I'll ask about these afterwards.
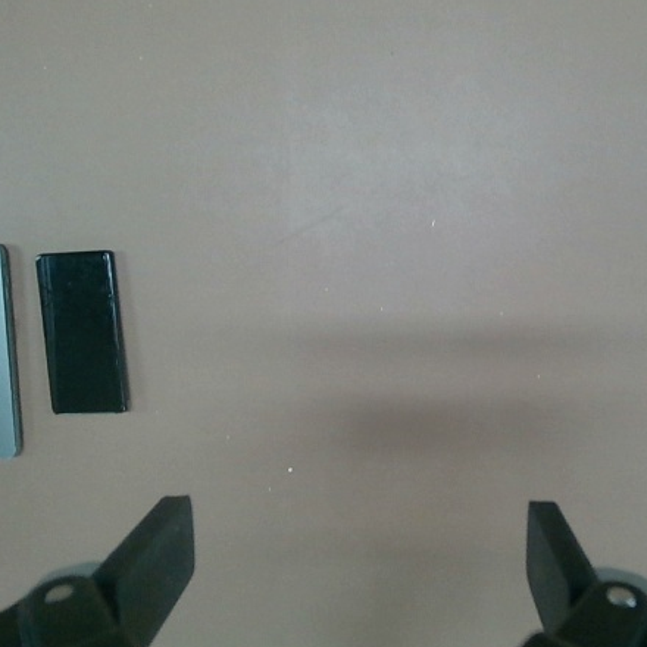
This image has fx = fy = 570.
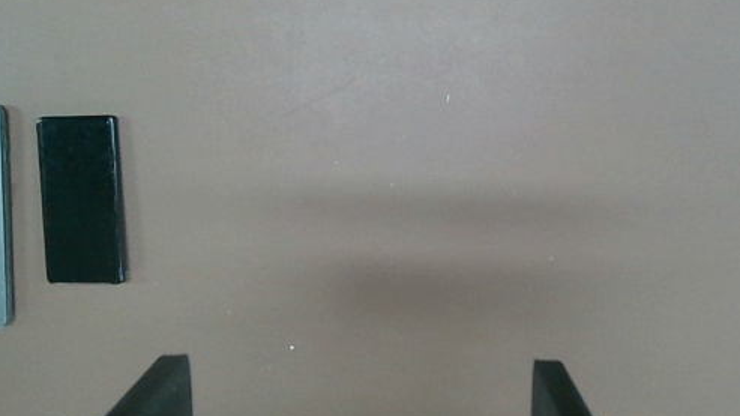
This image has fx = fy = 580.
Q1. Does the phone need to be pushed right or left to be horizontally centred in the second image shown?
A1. right

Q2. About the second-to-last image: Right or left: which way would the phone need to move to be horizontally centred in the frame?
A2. right

